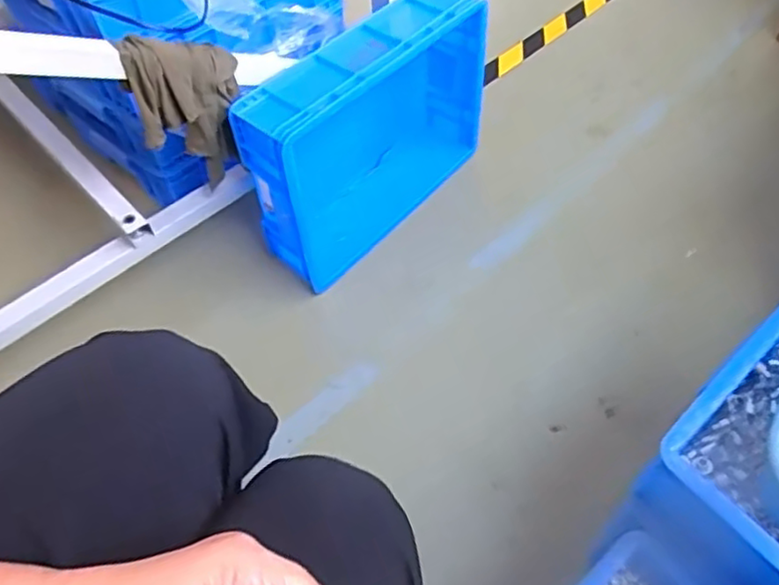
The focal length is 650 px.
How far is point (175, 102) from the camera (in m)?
0.77
